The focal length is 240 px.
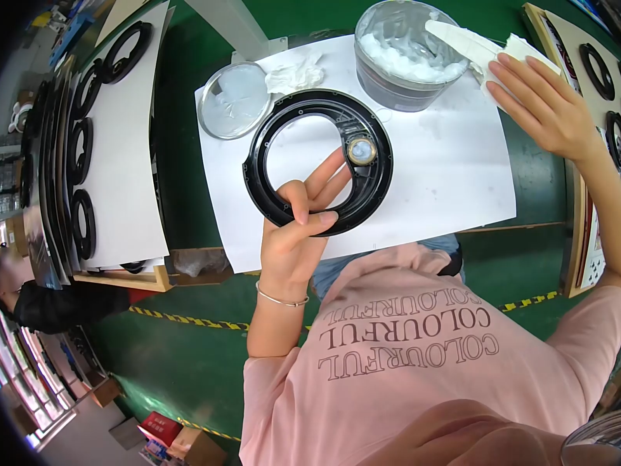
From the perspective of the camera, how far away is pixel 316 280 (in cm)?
52.5

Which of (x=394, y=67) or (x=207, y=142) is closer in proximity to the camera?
(x=394, y=67)

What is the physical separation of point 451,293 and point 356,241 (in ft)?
0.494

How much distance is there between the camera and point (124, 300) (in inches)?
34.72

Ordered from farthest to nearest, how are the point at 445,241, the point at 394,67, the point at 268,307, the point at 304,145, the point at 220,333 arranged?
the point at 220,333 > the point at 445,241 > the point at 304,145 > the point at 268,307 > the point at 394,67

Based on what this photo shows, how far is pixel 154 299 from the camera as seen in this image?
1.382 m

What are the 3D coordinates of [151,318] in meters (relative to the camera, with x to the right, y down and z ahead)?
(-1.255, 0.657, 1.467)

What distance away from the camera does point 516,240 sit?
3.176 ft

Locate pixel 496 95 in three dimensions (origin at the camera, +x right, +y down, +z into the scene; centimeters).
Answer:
(17.2, -13.2, 14.6)

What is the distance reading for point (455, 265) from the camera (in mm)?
379

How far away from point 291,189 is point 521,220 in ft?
1.187

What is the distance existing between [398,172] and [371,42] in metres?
0.176

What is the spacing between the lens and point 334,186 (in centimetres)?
23.7

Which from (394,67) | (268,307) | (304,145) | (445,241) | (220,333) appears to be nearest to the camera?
(394,67)

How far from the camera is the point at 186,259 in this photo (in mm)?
923

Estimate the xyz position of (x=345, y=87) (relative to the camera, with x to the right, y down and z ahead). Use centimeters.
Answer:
(4.5, -20.4, 28.7)

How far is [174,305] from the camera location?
1.358m

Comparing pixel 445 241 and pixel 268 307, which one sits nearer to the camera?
pixel 268 307

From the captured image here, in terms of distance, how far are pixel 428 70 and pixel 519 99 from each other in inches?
3.97

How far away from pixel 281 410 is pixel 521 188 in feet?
1.476

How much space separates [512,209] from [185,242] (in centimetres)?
56.5

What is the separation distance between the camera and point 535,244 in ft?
3.005

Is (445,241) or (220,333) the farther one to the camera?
(220,333)
